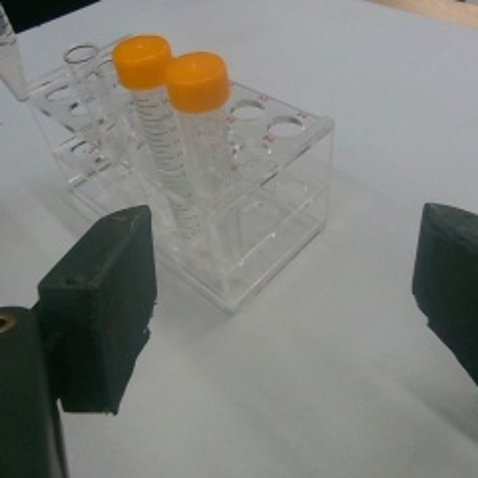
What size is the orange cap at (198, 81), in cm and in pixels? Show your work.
Physical size: about 1.9 cm
Opposite edges: (169, 88), (227, 76)
Apparent size = sqrt((227 - 169)^2 + (88 - 76)^2) = 59 px
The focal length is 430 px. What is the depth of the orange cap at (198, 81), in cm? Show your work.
Distance = focal length * physical size / apparent size = 430 * 1.9 / 59 = 13.8 cm
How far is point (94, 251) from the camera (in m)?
0.080
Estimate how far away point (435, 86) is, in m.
0.342
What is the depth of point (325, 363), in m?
0.200
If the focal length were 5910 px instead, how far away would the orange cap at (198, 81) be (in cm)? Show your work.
Distance = focal length * physical size / apparent size = 5910 * 1.9 / 59 = 190.3 cm
